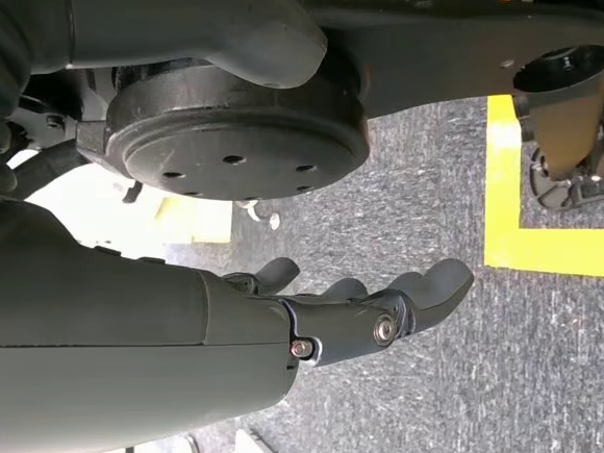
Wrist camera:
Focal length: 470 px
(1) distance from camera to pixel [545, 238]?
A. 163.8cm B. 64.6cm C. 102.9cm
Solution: B. 64.6cm
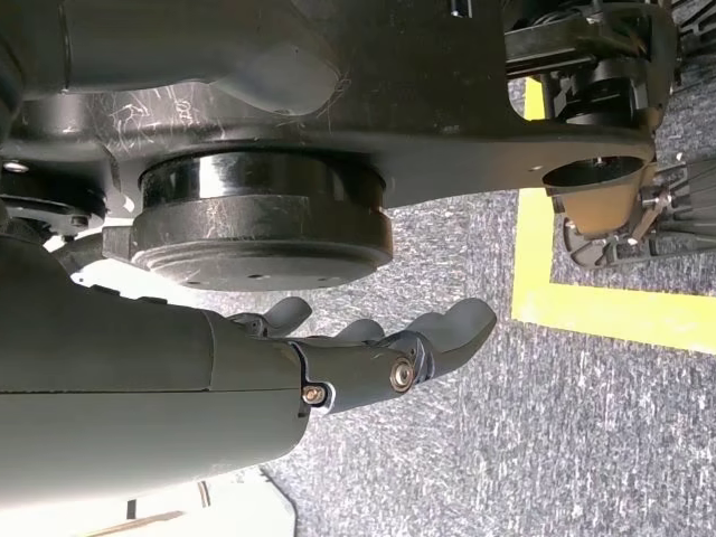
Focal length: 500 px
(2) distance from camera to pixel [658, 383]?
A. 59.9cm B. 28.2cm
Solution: A. 59.9cm
